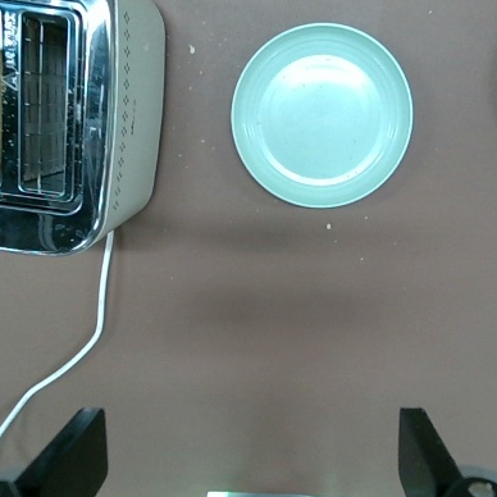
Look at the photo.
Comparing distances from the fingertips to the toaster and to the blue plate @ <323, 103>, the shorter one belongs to the toaster.
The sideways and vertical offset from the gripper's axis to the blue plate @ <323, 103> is 5.2 cm right and 17.1 cm up.
